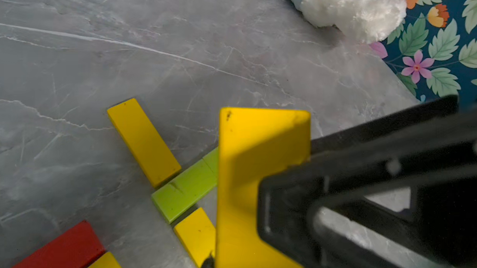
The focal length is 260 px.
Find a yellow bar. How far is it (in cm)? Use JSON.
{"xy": [142, 139], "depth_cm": 26.2}
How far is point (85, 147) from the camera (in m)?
0.25
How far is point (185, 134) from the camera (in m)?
0.30
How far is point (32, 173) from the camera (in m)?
0.23
